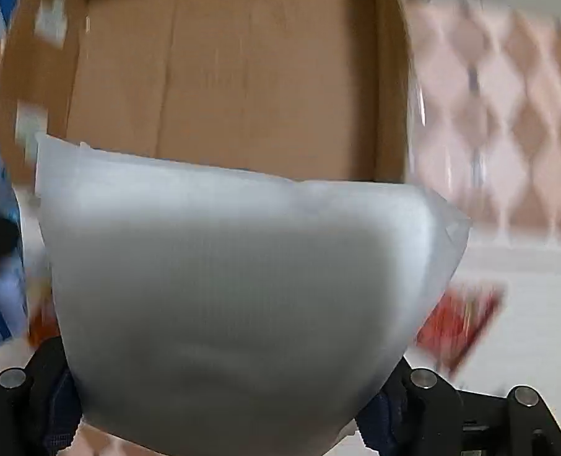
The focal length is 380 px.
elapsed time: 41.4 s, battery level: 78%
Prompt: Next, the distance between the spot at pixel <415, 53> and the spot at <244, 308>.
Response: The spot at pixel <415, 53> and the spot at <244, 308> are 30.4 cm apart.

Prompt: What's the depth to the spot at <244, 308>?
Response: From where the picture was taken, the spot at <244, 308> is about 8.2 cm away.

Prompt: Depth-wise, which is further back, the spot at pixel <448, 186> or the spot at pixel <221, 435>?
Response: From the camera's viewpoint, the farther of the spot at pixel <448, 186> and the spot at pixel <221, 435> is the spot at pixel <448, 186>.

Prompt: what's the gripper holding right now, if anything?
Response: it looks like it's holding a big whitish, smooth-looking item.

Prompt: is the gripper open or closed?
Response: it's open, with its two sides spread wide apart around the item.

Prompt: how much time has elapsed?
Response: 41.4 s

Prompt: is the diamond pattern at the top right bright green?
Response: no, the diamonds there are pinkish and white.

